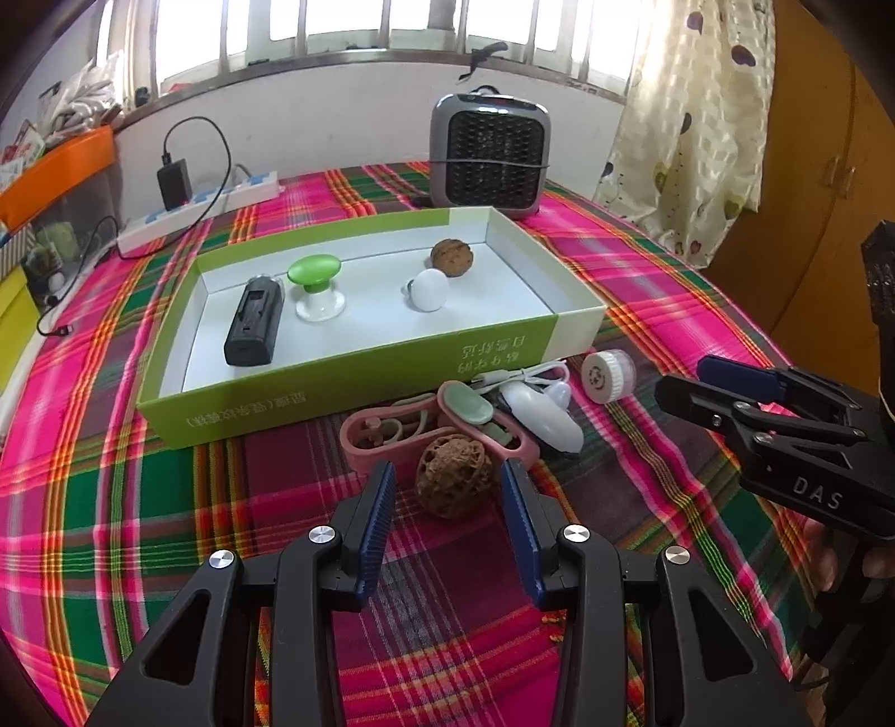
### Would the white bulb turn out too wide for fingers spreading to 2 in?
No.

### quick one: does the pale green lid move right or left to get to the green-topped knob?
Left.

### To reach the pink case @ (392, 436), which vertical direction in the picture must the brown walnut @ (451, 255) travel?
Down.

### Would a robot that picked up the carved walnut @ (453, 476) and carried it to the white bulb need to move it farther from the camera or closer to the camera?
Farther.

